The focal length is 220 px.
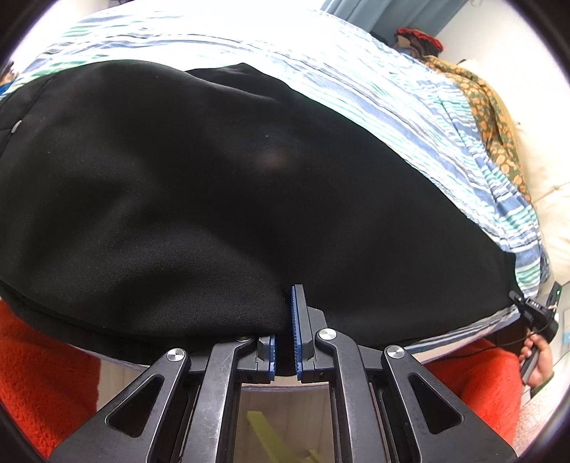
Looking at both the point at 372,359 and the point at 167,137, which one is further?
the point at 167,137

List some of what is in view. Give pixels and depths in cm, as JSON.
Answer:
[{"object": "black pants", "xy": [200, 185], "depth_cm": 12.8}]

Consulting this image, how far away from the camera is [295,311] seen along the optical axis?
10.0 cm

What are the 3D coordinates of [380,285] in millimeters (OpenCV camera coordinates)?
(75, 36, 153)

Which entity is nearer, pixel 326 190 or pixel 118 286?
pixel 118 286

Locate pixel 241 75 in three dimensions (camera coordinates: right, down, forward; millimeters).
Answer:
(-43, -170, 182)

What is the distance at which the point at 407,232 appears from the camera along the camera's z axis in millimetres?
182

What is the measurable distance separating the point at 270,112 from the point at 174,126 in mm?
85

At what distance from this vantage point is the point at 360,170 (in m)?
0.183

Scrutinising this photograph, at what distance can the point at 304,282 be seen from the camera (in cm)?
13.3

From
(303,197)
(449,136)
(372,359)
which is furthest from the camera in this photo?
(449,136)

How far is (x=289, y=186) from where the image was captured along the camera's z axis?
0.494ft

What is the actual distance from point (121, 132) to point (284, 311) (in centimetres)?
15.9

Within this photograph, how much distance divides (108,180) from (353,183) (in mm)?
181

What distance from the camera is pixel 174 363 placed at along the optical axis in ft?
0.201

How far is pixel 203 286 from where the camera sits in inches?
3.88

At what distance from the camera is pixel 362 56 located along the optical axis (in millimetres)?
558

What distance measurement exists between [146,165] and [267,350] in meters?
0.126
